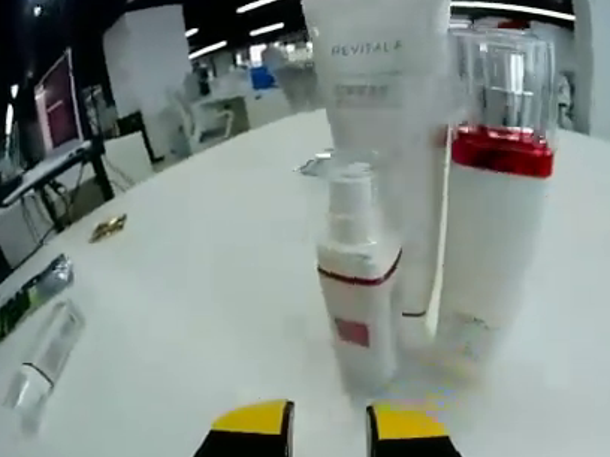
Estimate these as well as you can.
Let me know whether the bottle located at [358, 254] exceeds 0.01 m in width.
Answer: yep
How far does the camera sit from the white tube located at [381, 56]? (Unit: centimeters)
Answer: 9.6 cm
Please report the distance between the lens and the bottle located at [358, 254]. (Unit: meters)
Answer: 0.109 m
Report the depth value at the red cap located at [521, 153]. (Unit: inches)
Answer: 3.2 in
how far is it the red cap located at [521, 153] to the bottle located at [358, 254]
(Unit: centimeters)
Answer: 6.5 cm
